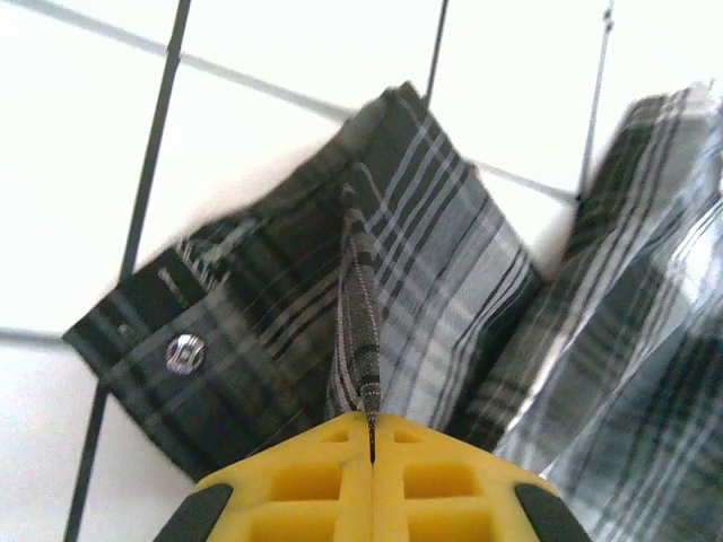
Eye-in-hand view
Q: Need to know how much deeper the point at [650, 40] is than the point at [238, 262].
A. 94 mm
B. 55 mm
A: A.
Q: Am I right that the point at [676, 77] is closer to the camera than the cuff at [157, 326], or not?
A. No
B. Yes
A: A.
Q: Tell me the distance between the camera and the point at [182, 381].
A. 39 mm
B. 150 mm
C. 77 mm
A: B.
